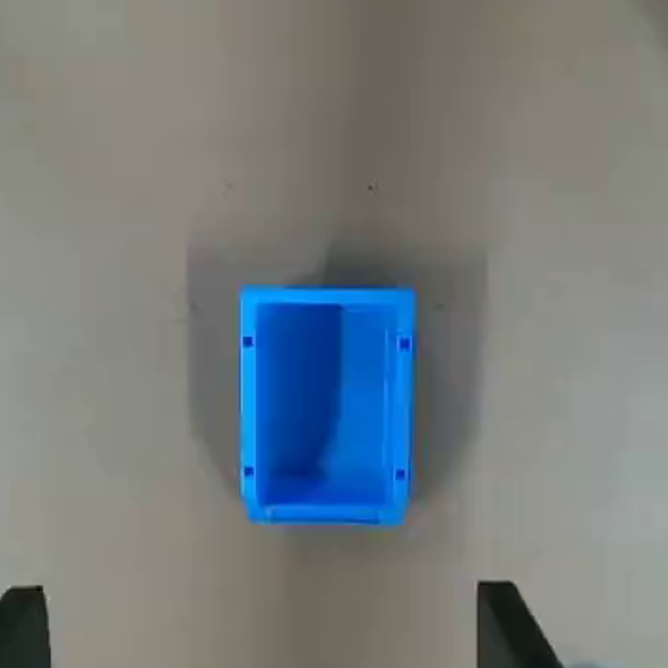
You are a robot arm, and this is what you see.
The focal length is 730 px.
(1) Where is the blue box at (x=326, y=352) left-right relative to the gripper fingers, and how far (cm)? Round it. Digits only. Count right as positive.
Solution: +2
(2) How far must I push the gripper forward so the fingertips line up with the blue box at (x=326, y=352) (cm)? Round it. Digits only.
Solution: 40
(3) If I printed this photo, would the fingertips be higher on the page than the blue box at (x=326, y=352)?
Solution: no
